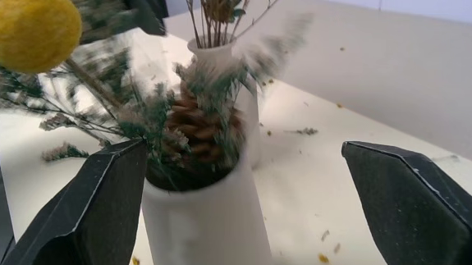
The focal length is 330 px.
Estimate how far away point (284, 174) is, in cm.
33.6
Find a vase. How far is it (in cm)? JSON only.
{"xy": [206, 232], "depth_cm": 15.3}
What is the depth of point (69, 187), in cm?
6.7
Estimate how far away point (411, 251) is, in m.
0.072
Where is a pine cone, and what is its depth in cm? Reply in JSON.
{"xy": [199, 126], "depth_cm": 15.7}
